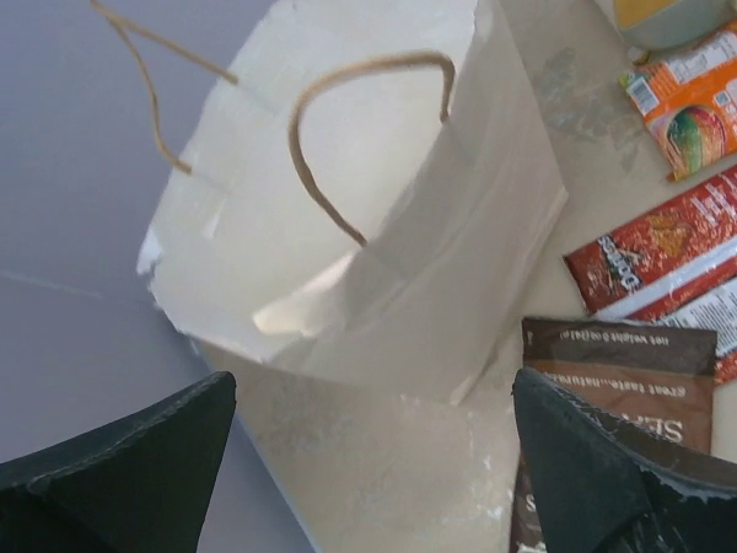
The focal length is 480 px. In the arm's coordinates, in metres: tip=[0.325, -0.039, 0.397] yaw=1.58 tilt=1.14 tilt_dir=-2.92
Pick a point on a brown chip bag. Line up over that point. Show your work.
Brown chip bag: at (647, 374)
Where the gripper would land: (536, 413)
Offset right in the picture ≈ 0.104 m
Offset up in the picture ≈ 0.033 m
Picture right, in the arm's axes = (cos(yaw), sin(yaw)) = (cos(1.58), sin(1.58)) = (-0.009, 1.000)
Picture up, in the arm's axes = (-sin(yaw), cos(yaw)) = (-1.000, -0.009)
Move = offset right × picture right + offset up × picture up = 0.104 × (-0.009, 1.000) + 0.033 × (-1.000, -0.009) = (-0.034, 0.104) m
Target = tip + move = (0.325, -0.039) + (-0.034, 0.104) = (0.291, 0.065) m
Distance to move = √((-0.034)² + 0.104²) = 0.109 m
Lined up to begin with (within 0.02 m)? 0.109 ≥ 0.02, so no
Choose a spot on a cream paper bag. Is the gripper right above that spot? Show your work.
Cream paper bag: at (364, 258)
Where the gripper would land: (536, 413)
Offset right in the picture ≈ -0.043 m
Offset up in the picture ≈ 0.071 m
Picture right, in the arm's axes = (cos(yaw), sin(yaw)) = (cos(1.58), sin(1.58)) = (-0.009, 1.000)
Picture up, in the arm's axes = (-sin(yaw), cos(yaw)) = (-1.000, -0.009)
Move = offset right × picture right + offset up × picture up = -0.043 × (-0.009, 1.000) + 0.071 × (-1.000, -0.009) = (-0.071, -0.044) m
Target = tip + move = (0.325, -0.039) + (-0.071, -0.044) = (0.254, -0.083) m
Distance to move = √((-0.071)² + (-0.044)²) = 0.084 m
Lined up (within 0.02 m)? 0.084 ≥ 0.02, so no
